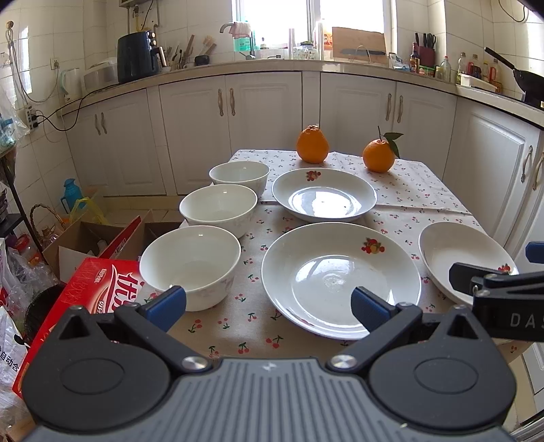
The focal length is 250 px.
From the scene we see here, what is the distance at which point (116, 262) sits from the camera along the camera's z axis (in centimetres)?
52.8

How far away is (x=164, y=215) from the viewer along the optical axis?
59.33 inches

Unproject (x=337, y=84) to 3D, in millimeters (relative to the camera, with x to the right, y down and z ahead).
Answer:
(322, -685, 1039)

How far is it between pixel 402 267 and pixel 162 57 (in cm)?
151.3

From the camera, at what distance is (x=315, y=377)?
5.5 cm

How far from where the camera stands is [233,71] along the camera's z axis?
3.353 feet

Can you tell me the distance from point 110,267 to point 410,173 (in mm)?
792

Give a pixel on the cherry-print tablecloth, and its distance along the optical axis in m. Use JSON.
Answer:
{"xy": [408, 184], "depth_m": 0.528}

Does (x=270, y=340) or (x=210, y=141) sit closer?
(x=270, y=340)

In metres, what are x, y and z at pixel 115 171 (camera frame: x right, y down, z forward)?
(-1.024, -0.383, 1.436)

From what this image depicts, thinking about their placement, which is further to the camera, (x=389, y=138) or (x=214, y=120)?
(x=214, y=120)

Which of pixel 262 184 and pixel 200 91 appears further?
pixel 200 91

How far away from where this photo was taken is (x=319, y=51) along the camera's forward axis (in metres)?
1.285

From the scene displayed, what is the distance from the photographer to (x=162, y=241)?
11.15 inches

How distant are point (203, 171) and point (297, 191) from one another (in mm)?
1044

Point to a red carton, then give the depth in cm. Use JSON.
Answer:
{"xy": [92, 292], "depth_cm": 45.0}

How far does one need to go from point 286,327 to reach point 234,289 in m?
0.079

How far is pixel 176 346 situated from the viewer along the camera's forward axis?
0.066 metres

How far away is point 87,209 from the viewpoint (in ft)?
3.547
